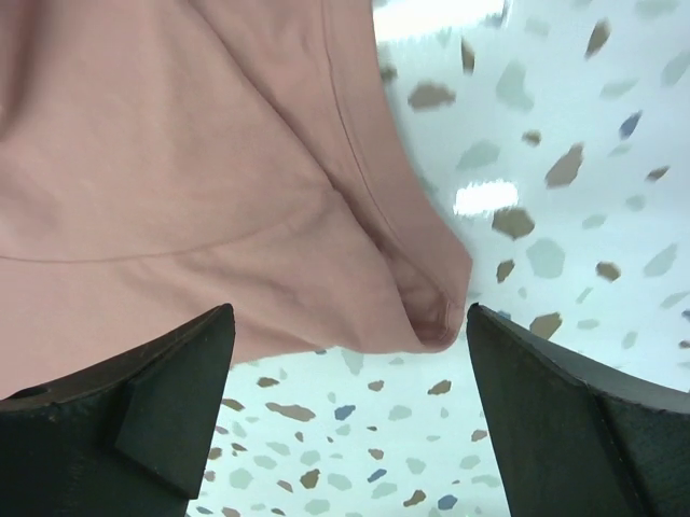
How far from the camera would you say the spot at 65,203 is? 220 mm
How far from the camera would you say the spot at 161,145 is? 206 mm
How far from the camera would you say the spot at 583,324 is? 230 mm
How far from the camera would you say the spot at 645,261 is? 214 mm
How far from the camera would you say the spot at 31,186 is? 218 mm
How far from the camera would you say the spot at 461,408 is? 258 mm
